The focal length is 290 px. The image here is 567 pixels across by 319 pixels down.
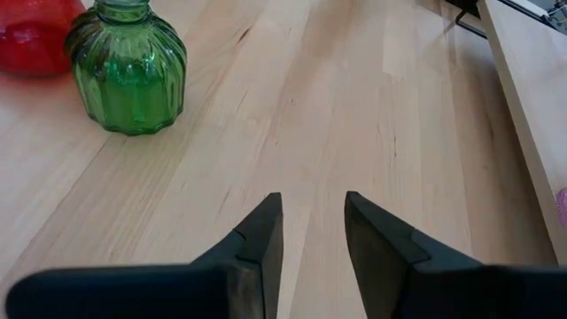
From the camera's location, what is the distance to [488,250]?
235 millimetres

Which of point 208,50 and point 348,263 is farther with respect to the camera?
point 208,50

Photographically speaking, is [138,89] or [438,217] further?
[438,217]

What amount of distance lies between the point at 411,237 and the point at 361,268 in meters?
0.02

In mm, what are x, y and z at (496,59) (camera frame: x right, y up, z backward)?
(249, 118, -335)

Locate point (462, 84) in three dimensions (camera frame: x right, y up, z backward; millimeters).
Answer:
(218, 93, -350)

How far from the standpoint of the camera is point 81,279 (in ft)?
0.12

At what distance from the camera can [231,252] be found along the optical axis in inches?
2.50

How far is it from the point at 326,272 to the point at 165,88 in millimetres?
150

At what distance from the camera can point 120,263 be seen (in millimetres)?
151

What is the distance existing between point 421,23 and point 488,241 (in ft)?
0.99

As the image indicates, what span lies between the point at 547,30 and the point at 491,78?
14.0 centimetres

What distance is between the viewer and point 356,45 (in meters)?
0.32

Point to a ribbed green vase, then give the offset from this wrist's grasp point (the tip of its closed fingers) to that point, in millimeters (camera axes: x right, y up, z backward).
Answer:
[128, 75], offset (-94, 65, -47)

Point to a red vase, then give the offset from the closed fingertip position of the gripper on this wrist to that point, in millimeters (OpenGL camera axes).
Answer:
(32, 35), offset (-157, 92, -59)

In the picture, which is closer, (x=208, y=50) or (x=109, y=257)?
(x=109, y=257)

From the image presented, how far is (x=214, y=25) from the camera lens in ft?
0.86

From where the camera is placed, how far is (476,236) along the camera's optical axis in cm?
23.8

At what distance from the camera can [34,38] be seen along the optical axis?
0.555 feet
